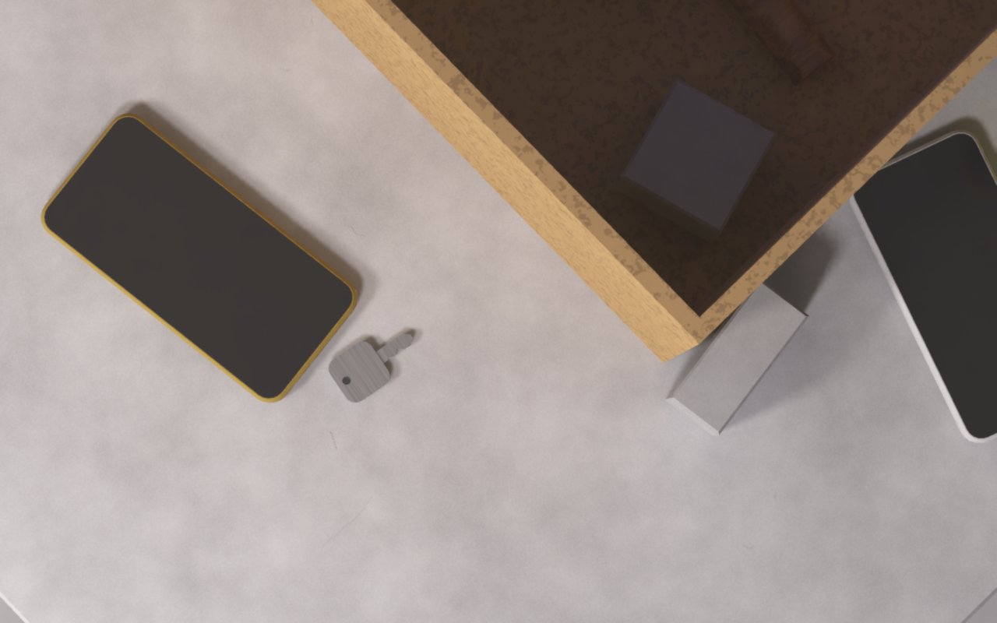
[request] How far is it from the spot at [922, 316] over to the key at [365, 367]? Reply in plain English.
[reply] The straight-line distance between the spot at [922, 316] and the key at [365, 367] is 0.267 m.
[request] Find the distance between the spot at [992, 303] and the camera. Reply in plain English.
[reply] The camera sees the spot at [992, 303] at a depth of 1.107 m.
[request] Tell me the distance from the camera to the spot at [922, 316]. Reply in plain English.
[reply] Measured from the camera, the spot at [922, 316] is 1.107 m away.
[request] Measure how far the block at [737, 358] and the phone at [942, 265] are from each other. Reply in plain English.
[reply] In the real scene, the block at [737, 358] and the phone at [942, 265] are separated by 0.115 m, point to point.
